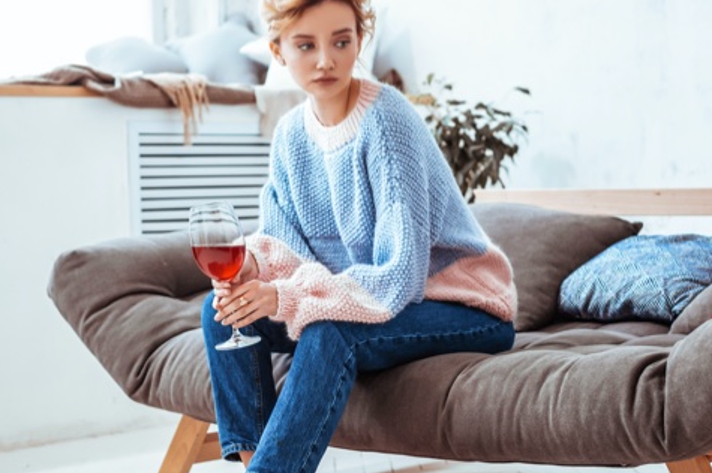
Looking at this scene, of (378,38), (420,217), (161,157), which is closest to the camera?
(420,217)

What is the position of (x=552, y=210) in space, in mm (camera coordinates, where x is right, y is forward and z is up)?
(500, 3328, 67)

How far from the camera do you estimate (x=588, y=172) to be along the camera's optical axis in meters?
4.18

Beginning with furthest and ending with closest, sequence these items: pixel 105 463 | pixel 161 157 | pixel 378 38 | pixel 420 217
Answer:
pixel 378 38, pixel 161 157, pixel 105 463, pixel 420 217

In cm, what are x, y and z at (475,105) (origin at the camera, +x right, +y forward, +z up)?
(40, 433, 43)

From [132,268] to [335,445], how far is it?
75cm

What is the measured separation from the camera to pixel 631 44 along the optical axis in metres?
4.03

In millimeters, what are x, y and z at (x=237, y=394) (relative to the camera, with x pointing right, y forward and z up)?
(-215, 2358, -287)

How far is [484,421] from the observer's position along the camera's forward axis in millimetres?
2183

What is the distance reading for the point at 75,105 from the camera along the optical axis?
3.88m

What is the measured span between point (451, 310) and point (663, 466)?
103 centimetres

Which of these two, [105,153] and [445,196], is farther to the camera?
[105,153]

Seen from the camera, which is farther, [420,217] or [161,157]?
[161,157]

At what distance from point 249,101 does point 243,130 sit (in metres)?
0.10

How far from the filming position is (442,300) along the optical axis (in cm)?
241

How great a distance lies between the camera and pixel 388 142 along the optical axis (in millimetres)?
2344

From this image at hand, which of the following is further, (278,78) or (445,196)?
(278,78)

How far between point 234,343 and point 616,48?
7.53ft

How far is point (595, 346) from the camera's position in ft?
8.29

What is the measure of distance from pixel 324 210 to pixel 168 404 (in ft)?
1.82

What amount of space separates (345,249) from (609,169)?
5.99 ft

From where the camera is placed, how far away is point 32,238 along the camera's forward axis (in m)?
3.78

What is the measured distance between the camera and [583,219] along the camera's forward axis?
3208 mm
